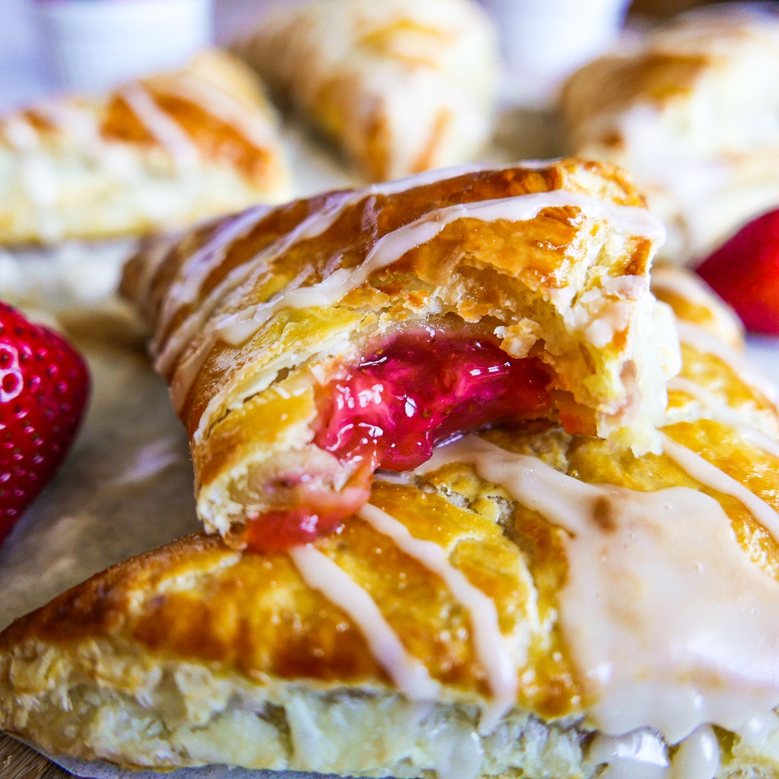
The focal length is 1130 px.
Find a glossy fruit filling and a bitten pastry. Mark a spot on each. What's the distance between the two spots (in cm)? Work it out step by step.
Glossy fruit filling: at (406, 418), depth: about 18.6 cm
Bitten pastry: at (404, 332), depth: about 18.5 cm
Offset across the image: about 1.4 cm
Depth offset = 18.6 - 18.5 = 0.1 cm
Total distance = sqrt(offset across the image^2 + depth offset^2) = sqrt(1.4^2 + 0.1^2) = 1.4 cm
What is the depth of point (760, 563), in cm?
17.3
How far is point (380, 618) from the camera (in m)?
0.166
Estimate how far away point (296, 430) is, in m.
0.174
